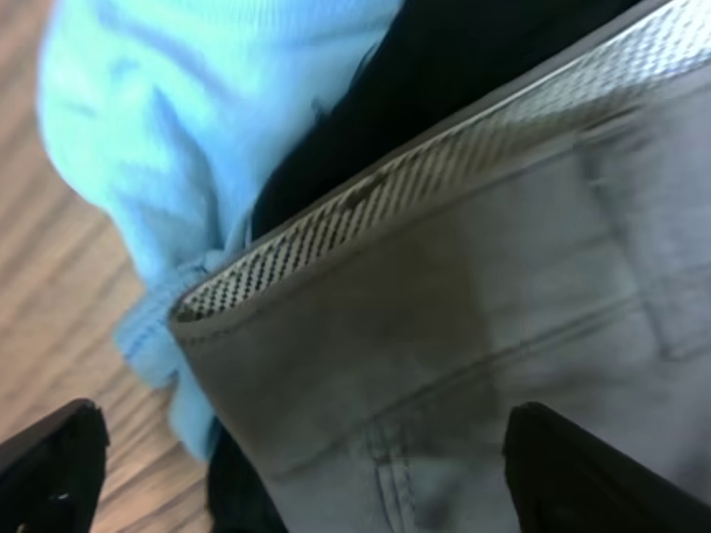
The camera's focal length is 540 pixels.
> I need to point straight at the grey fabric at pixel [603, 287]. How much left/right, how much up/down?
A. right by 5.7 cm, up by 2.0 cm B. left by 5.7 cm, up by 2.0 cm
A.
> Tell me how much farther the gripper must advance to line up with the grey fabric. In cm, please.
1.6 cm
